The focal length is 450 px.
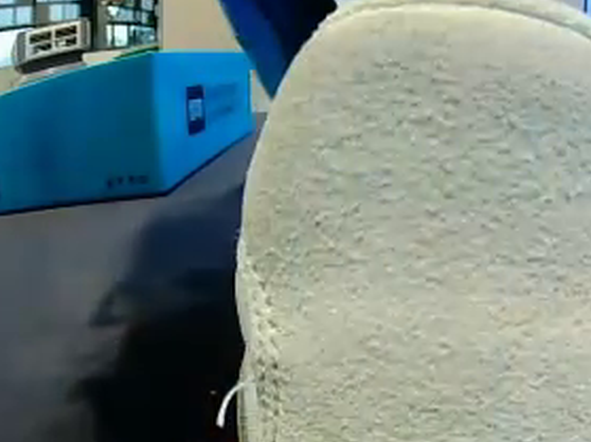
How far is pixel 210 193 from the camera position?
43.4 centimetres

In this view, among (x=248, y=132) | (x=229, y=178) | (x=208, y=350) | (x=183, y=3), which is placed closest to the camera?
(x=208, y=350)

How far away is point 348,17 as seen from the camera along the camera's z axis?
0.188 ft

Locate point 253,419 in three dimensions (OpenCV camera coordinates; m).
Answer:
(-0.008, 0.030, 0.064)

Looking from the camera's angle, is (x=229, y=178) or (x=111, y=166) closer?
(x=111, y=166)

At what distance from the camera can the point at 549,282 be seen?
0.161ft

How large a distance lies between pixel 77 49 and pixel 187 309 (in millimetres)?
3883

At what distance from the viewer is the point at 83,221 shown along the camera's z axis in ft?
1.309

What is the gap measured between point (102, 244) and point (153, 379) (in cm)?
19.0

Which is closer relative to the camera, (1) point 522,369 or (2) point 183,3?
(1) point 522,369

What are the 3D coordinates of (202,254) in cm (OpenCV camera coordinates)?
(-6.3, 2.1, 29.6)

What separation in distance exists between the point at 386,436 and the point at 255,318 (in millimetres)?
24

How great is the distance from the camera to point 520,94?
4.9 centimetres

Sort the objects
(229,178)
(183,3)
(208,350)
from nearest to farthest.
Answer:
(208,350), (229,178), (183,3)

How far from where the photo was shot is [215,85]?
1.872ft

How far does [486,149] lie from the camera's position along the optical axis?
5.0cm

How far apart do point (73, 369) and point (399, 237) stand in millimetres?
193

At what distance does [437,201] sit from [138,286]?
242 millimetres

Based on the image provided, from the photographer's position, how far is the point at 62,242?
1.159 feet

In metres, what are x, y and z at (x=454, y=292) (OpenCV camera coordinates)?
(0.020, 0.009, 0.052)

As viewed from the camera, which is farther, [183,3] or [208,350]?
[183,3]

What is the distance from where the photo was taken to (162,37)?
2570 mm

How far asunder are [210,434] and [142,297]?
12.1cm
